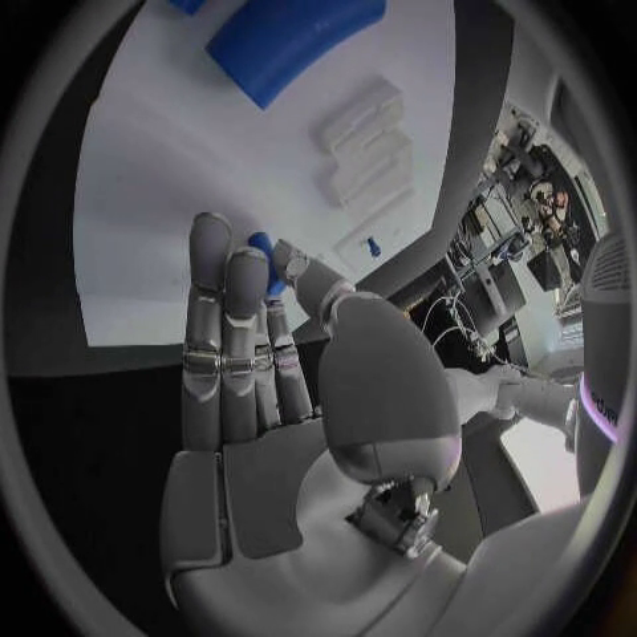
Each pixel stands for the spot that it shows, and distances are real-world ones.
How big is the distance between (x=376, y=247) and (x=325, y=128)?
0.467 ft

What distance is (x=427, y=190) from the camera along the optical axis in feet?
0.590

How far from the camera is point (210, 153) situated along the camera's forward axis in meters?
0.075

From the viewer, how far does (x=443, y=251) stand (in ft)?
1.622

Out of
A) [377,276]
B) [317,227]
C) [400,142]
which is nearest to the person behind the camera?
[400,142]

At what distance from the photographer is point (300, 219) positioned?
0.496ft

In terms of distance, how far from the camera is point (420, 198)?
0.618 feet

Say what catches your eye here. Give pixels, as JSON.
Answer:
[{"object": "small blue peg", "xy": [268, 247]}]

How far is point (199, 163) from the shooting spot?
7.6cm

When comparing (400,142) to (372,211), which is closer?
(400,142)

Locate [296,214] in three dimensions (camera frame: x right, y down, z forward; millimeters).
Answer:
(-14, -71, 144)

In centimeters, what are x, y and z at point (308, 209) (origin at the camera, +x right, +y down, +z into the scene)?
(-0.4, -7.6, 14.5)

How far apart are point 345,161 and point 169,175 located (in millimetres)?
121

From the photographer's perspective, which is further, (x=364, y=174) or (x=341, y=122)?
(x=364, y=174)

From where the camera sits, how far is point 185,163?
0.234ft

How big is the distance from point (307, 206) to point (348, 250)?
101 millimetres

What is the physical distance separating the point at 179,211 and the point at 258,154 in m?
0.060

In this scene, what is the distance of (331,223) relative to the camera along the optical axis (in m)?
0.172
